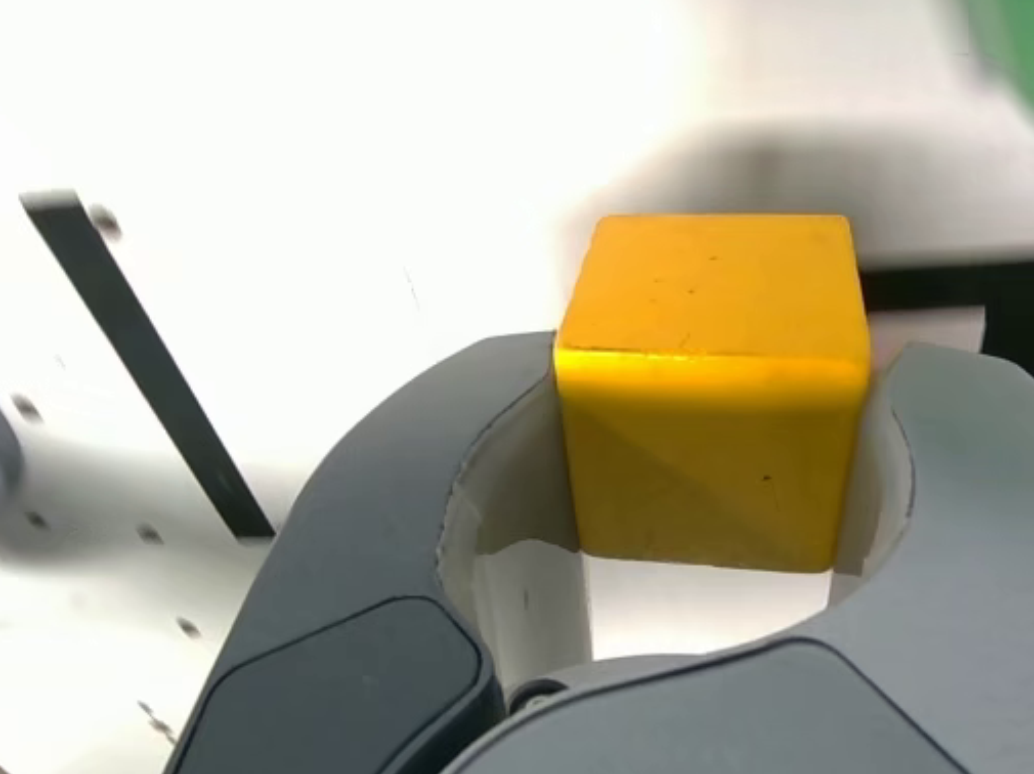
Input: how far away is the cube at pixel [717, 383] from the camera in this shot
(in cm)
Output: 10.4 centimeters
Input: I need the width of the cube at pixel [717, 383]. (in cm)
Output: 4.0 centimeters
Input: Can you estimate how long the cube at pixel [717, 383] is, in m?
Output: 0.056 meters
